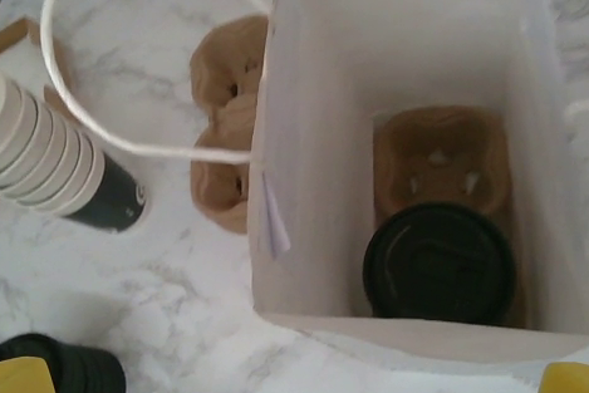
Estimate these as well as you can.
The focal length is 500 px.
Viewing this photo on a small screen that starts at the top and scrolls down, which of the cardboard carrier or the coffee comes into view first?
The cardboard carrier
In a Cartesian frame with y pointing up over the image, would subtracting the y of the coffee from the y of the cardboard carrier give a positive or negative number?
Positive
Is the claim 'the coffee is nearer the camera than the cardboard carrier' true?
Yes
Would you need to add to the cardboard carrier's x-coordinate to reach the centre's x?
No
